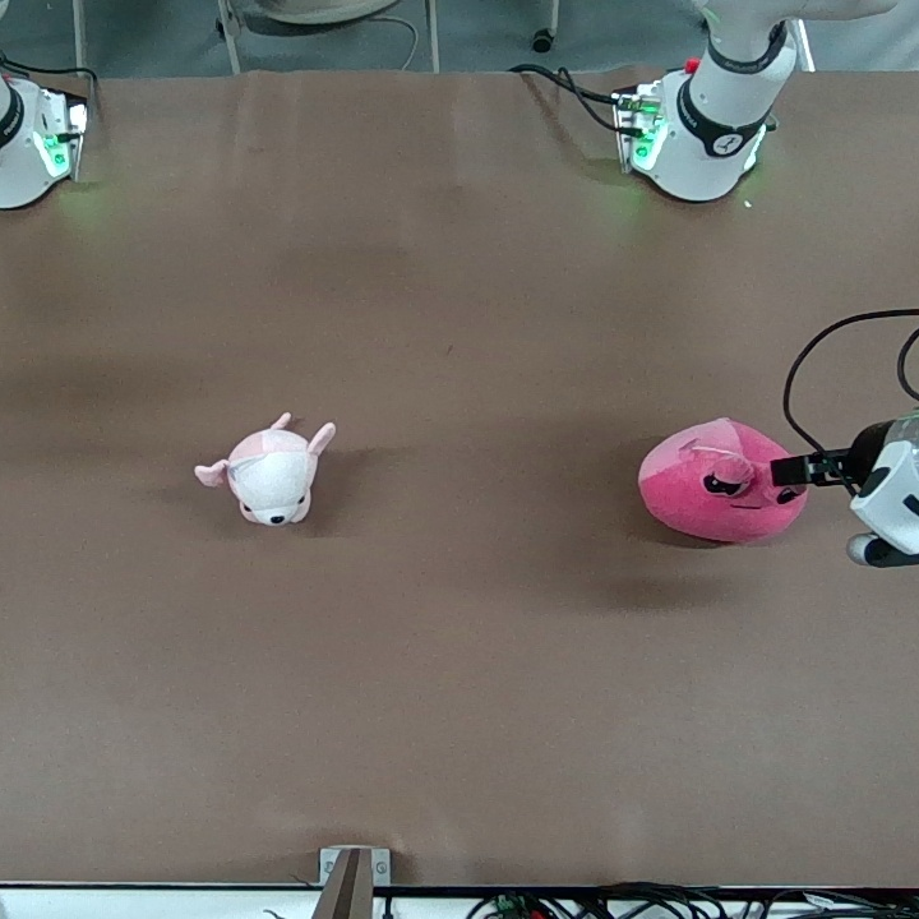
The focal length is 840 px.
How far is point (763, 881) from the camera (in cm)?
94.9
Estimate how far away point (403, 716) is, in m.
1.022
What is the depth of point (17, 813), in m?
0.991
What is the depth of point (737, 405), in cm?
115.8
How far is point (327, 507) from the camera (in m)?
1.118
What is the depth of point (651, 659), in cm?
103.8
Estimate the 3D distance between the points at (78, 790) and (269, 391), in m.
0.563
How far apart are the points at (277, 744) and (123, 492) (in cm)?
39.0
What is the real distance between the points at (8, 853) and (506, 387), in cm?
85.4
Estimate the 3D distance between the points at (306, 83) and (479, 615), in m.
0.891
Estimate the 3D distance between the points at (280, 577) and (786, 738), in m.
0.642
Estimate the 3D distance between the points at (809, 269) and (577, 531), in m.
0.544
